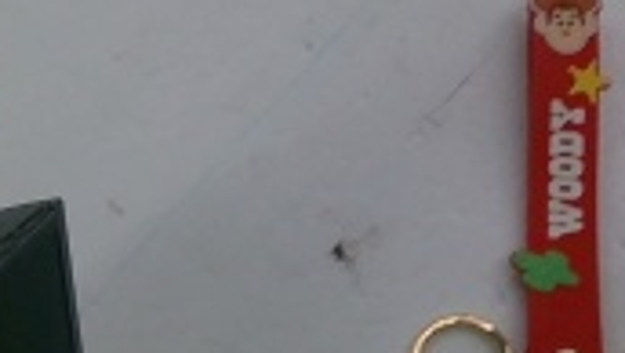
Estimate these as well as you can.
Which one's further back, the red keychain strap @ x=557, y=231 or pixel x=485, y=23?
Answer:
The farther one is pixel x=485, y=23.
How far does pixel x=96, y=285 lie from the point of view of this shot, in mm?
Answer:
Its depth is about 193 millimeters.
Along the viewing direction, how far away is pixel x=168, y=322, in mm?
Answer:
Around 188 millimeters.
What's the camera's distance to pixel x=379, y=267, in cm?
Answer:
Maybe 18.8 centimeters.
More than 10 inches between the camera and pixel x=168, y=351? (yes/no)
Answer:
no
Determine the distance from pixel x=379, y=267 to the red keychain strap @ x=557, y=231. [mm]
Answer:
43 millimeters or so.
